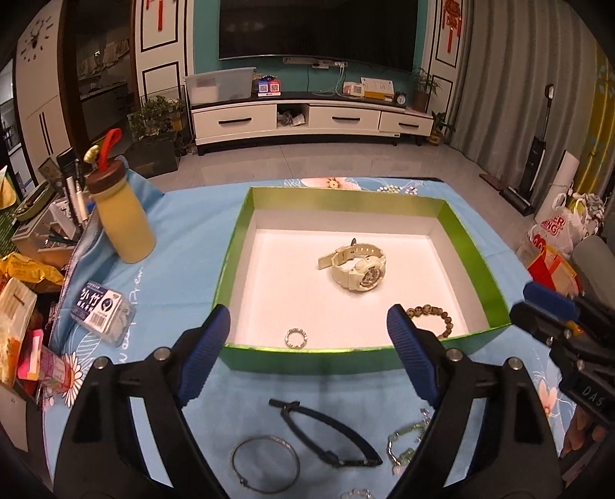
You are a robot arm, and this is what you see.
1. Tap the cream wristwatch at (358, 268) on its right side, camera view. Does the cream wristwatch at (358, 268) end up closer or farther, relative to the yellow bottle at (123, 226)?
closer
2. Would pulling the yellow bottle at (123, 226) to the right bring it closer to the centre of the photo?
yes
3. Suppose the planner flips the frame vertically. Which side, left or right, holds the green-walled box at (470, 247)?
right
